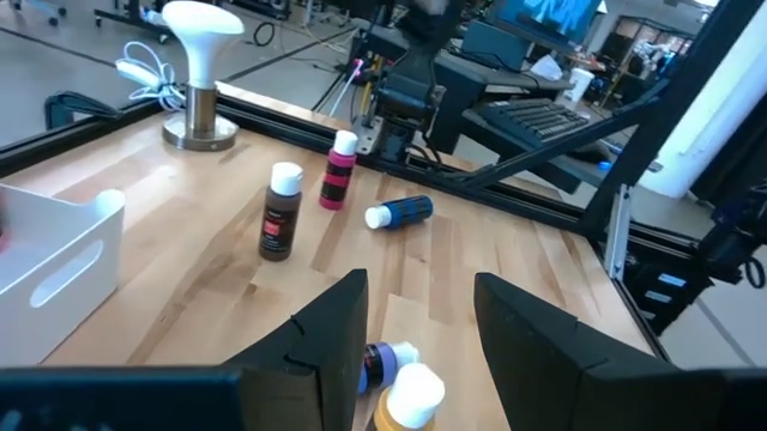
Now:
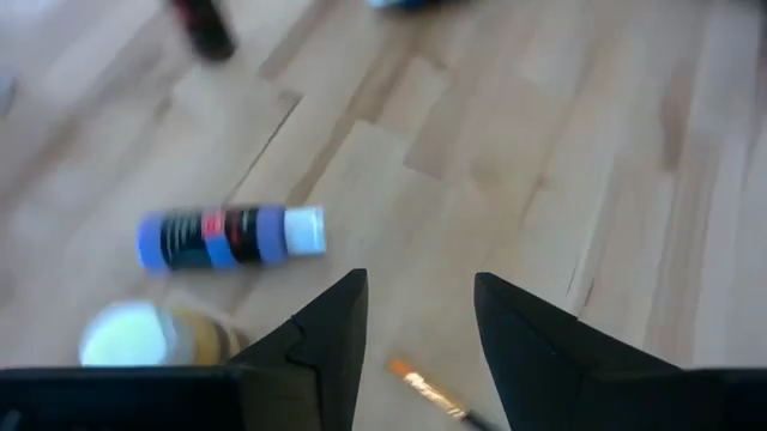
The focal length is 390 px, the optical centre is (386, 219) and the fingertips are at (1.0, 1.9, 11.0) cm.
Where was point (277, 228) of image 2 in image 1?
[393, 356]
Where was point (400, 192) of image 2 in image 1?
[435, 335]
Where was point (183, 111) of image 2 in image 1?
[267, 292]
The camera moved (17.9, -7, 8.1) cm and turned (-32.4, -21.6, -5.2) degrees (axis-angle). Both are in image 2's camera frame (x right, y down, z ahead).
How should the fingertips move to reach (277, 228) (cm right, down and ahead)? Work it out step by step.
In image 1: (393, 356)
Lens distortion: small
With the camera's turn undone = (393, 356) rotated by (32.4, 21.6, 5.2) degrees = (547, 135)
Shift in x = 547 - 277 = 270 px
Pixels from centre = 547 - 386 = 161 px
Depth = (focal length × move right - pixels from centre × move ahead) / shift = (390 × 17.9 - 161 × 8.1) / 270 = (6981 - 1304.1) / 270 = 5676.9 / 270 = 21.0 cm
Right of the camera = (x - centre x) × depth / focal length = (277 - 386) × 21.0 / 390 = -5.9 cm
Down from the camera = (y - centre y) × depth / focal length = (228 - 219) × 21.0 / 390 = 0.5 cm
From the fingertips = (right, down, depth) - fingertips = (-5.9, 0.5, 21.0) - (1.0, 1.9, 11.0) = (-6.9, -1.4, 10.0) cm
Between the fingers? no
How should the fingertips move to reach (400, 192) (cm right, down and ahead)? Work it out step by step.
In image 1: (435, 335)
Lens distortion: small
With the camera's turn undone = (435, 335) rotated by (32.4, 21.6, 5.2) degrees = (601, 118)
Shift in x = 601 - 400 = 201 px
Pixels from centre = 601 - 386 = 215 px
Depth = (focal length × move right - pixels from centre × move ahead) / shift = (390 × 17.9 - 215 × 8.1) / 201 = (6981 - 1741.5) / 201 = 5239.5 / 201 = 26.1 cm
Right of the camera = (x - centre x) × depth / focal length = (400 - 386) × 26.1 / 390 = 0.9 cm
Down from the camera = (y - centre y) × depth / focal length = (192 - 219) × 26.1 / 390 = -1.8 cm
From the fingertips = (right, down, depth) - fingertips = (0.9, -1.8, 26.1) - (1.0, 1.9, 11.0) = (-0.1, -3.7, 15.1) cm
Between the fingers? no
